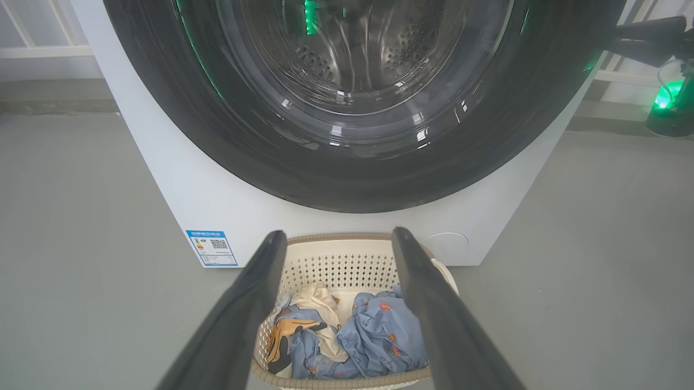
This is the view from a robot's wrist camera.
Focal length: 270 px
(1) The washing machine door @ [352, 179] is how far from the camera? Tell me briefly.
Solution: Estimated at 36.2 cm.
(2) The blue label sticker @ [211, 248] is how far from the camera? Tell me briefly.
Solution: Estimated at 49.4 cm.
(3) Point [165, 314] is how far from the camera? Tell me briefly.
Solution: Estimated at 47.5 cm.
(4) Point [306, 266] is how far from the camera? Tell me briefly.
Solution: Estimated at 49.1 cm.
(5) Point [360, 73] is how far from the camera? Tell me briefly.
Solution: Estimated at 35.1 cm.
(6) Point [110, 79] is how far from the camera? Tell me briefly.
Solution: Estimated at 29.3 cm.
